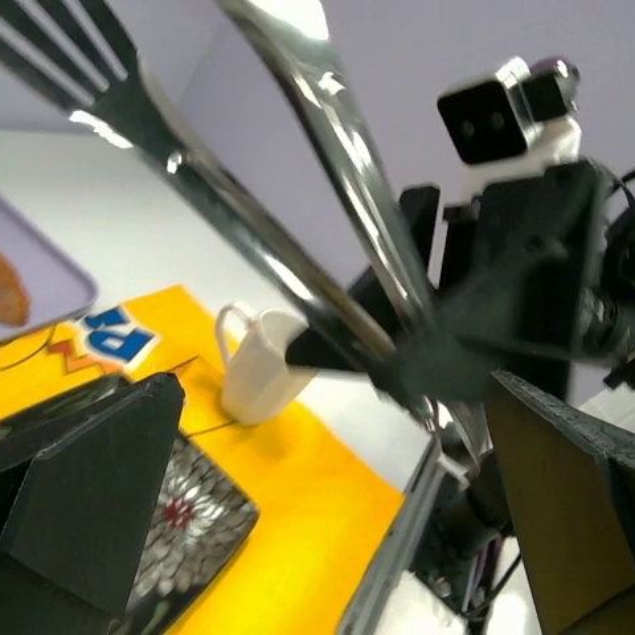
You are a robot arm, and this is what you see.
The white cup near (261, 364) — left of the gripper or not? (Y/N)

Y.

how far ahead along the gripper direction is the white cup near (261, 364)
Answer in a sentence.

The gripper's remaining advance to be level with the white cup near (261, 364) is 0.205m.

